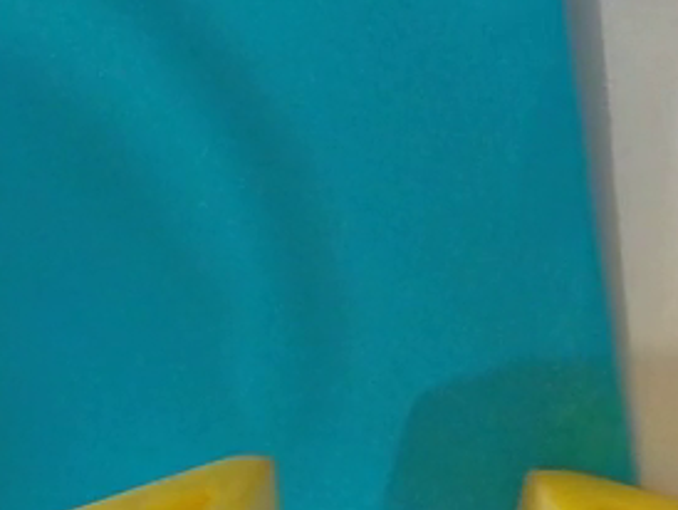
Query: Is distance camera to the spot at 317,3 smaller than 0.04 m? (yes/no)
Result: no
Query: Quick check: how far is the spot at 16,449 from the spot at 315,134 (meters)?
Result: approx. 0.076 m
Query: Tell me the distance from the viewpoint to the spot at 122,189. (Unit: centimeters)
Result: approx. 11.4 cm
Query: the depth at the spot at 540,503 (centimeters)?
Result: approx. 8.7 cm
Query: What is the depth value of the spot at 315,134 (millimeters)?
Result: approx. 95 mm
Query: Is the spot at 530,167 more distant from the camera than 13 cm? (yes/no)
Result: no
